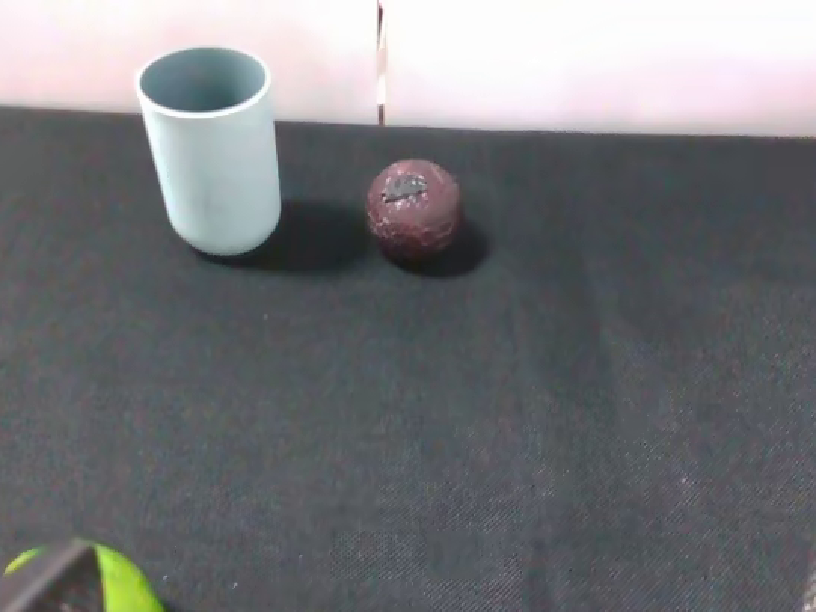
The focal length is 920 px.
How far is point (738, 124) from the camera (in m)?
0.681
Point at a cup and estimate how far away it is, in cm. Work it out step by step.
Position in the image: (213, 146)
Opposite edges: (200, 47), (219, 255)
Size in the image = sqrt((219 - 200)^2 + (255 - 47)^2) = 209 px
Actual size ≈ 11.7 cm
Distance = focal length * actual size / size in the image = 920 * 11.7 / 209 = 51.5 cm
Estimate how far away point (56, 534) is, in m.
0.421
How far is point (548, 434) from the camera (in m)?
0.470
